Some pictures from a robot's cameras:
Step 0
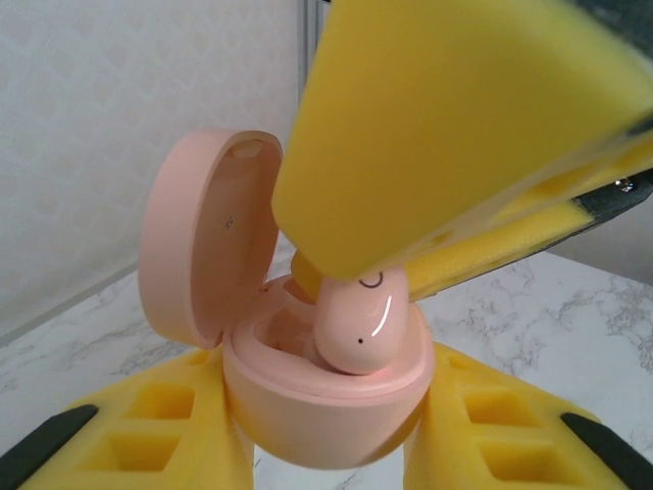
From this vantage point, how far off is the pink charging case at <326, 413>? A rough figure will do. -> 6 cm
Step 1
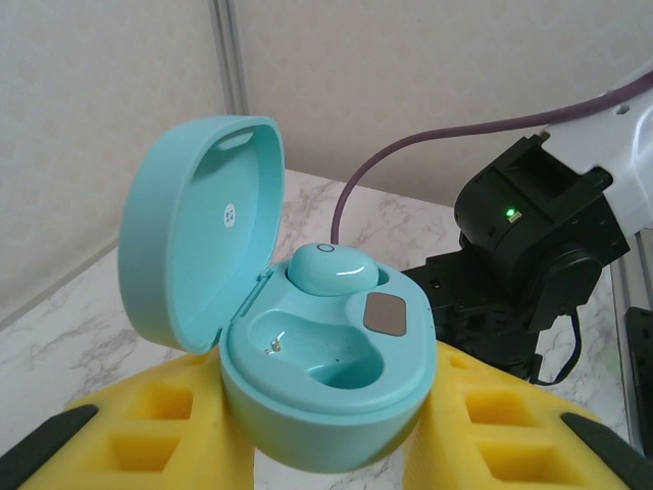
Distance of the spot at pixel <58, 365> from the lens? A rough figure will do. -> 47 cm
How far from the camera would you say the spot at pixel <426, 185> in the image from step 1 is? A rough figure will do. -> 79 cm
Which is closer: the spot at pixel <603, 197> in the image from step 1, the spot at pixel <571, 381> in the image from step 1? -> the spot at pixel <603, 197> in the image from step 1
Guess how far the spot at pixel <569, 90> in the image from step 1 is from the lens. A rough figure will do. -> 59 cm
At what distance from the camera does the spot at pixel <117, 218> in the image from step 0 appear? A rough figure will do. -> 55 cm
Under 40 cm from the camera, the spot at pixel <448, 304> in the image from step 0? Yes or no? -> no
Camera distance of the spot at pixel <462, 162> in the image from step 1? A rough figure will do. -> 73 cm
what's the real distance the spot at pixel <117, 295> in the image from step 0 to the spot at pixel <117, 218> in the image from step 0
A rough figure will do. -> 11 cm
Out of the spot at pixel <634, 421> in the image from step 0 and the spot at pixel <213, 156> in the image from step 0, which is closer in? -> the spot at pixel <213, 156> in the image from step 0
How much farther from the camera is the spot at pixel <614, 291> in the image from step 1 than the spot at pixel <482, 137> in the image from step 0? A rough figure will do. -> 51 cm
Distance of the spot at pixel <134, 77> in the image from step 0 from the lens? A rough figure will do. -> 49 cm
